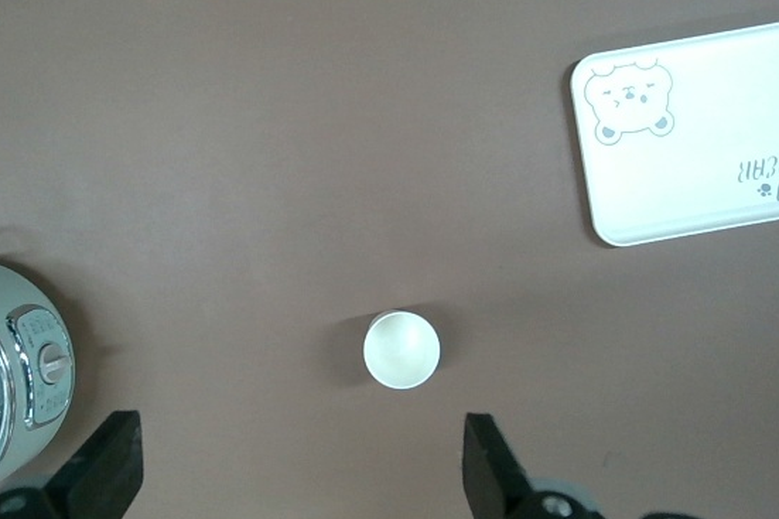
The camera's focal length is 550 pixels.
For my lab report, what is the width of the white cup at (403, 341)?
(a) 7.6 centimetres
(b) 4.2 centimetres
Answer:
a
